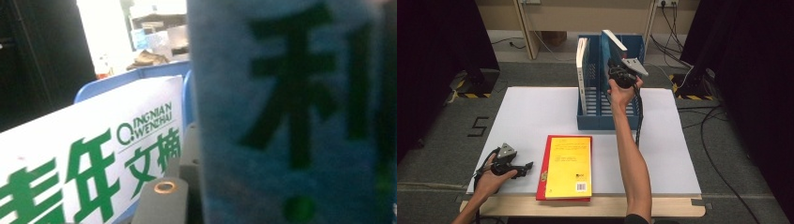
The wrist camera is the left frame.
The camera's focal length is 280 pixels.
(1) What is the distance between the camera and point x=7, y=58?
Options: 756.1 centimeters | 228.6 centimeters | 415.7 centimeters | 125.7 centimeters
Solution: 125.7 centimeters
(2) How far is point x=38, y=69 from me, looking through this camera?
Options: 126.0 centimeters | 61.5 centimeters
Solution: 126.0 centimeters
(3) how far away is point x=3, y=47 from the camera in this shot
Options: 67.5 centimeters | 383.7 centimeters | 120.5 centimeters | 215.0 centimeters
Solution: 120.5 centimeters
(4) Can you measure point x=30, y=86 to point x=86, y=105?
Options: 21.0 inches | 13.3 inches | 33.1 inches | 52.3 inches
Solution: 52.3 inches
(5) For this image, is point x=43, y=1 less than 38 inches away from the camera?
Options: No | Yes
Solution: No
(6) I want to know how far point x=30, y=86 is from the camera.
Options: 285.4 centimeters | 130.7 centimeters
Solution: 130.7 centimeters
